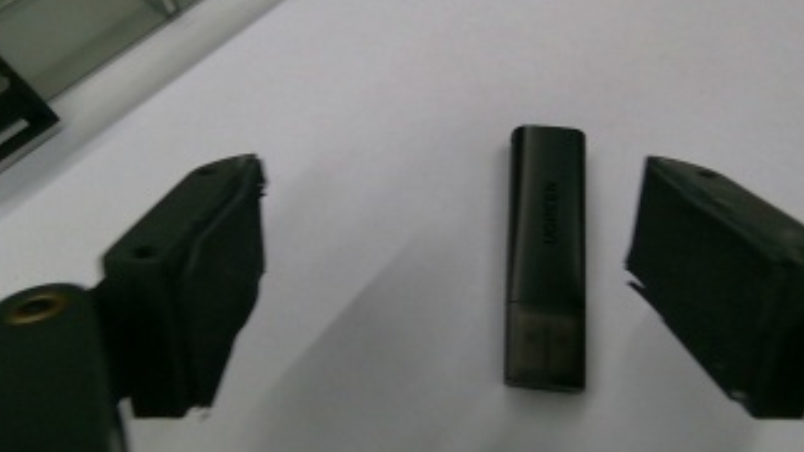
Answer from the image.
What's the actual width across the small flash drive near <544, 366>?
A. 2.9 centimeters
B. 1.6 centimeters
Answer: B. 1.6 centimeters
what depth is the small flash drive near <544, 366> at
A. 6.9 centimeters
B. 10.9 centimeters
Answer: B. 10.9 centimeters
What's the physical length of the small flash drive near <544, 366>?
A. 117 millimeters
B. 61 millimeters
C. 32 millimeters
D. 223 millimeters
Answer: B. 61 millimeters
